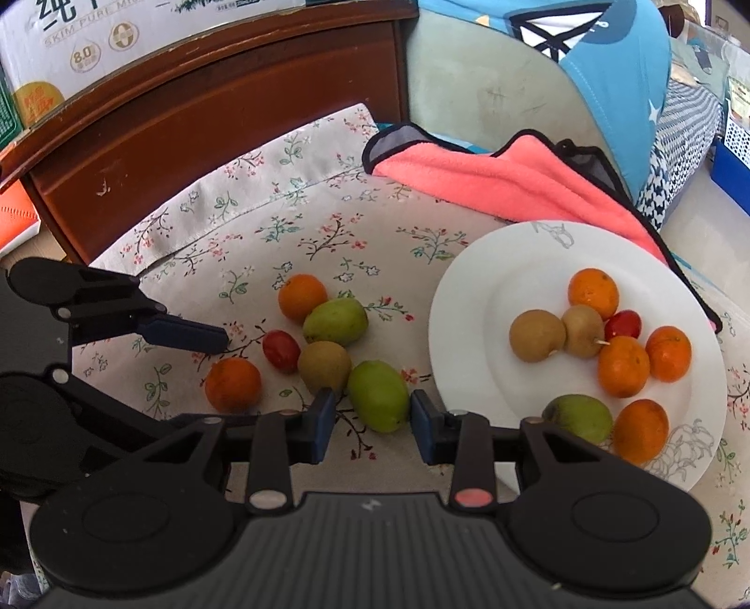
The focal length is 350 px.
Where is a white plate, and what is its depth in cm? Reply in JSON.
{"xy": [516, 269], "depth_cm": 21.1}
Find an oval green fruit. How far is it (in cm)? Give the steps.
Position in the image: (378, 394)
Endpoints: (355, 409), (405, 382)
Size in the image = √((405 - 355)² + (409 - 382)²) = 57 px
Real size ≈ 2.4 cm
Depth = focal length × real size / size in the image = 350 × 2.4 / 57 = 14.7 cm
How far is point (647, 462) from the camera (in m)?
0.12
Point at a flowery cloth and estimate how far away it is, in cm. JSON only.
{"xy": [293, 206], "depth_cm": 30.4}
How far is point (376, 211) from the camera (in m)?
0.28
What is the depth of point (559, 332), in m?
0.16
